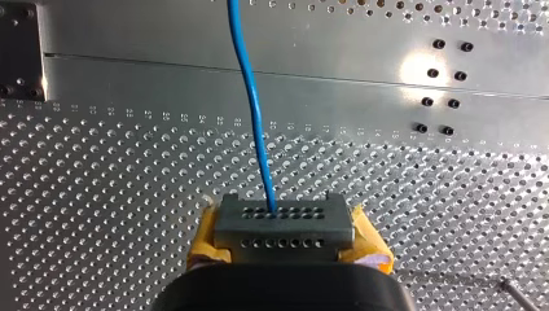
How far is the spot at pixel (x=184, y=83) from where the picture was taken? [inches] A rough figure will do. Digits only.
17

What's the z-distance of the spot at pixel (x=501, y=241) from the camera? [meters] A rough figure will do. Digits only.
0.49

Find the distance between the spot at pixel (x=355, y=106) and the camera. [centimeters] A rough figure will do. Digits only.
43

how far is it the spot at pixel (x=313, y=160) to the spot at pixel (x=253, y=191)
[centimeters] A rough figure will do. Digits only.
8

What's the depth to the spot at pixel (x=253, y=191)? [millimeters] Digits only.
465

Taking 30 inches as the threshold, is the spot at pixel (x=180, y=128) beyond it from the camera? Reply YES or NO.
NO

